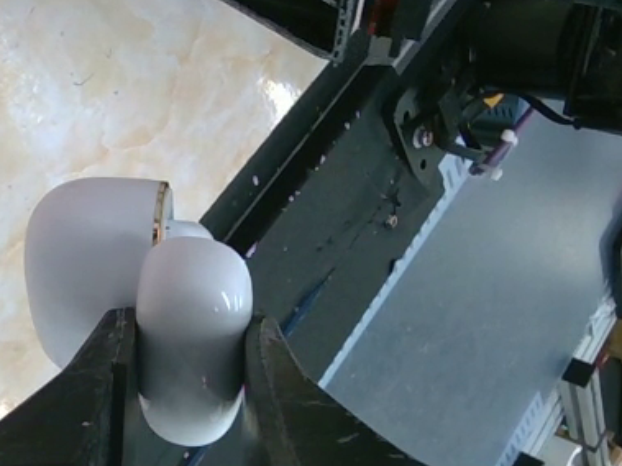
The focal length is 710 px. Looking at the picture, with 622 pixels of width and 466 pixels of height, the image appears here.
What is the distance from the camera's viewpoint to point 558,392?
2.717ft

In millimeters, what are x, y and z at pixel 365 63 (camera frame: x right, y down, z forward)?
(29, -96, 413)

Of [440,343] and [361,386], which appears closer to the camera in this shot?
[361,386]

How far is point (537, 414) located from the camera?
79.5cm

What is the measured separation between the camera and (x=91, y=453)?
0.248 ft

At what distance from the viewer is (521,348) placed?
700mm

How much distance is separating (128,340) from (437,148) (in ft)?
1.216

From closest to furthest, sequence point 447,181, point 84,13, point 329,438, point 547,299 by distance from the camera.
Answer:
1. point 329,438
2. point 84,13
3. point 447,181
4. point 547,299

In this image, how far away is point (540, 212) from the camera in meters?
0.648

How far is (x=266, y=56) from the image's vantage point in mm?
339

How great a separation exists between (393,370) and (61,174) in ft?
1.037

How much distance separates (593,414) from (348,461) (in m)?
0.864

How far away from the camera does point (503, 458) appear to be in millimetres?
745

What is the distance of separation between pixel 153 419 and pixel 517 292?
0.563 metres

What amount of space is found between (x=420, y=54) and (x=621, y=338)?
2925mm

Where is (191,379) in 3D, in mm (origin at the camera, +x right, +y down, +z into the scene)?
(-22, 27, 129)

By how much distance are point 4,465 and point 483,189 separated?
1.665ft

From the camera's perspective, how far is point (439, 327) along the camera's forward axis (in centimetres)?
55.3

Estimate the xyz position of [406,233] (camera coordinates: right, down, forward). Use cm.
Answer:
(5.9, 0.1, 47.6)

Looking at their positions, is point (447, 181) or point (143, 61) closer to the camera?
point (143, 61)

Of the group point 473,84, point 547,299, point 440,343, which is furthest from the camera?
point 547,299

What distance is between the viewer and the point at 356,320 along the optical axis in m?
0.455

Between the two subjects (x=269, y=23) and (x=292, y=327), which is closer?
(x=269, y=23)
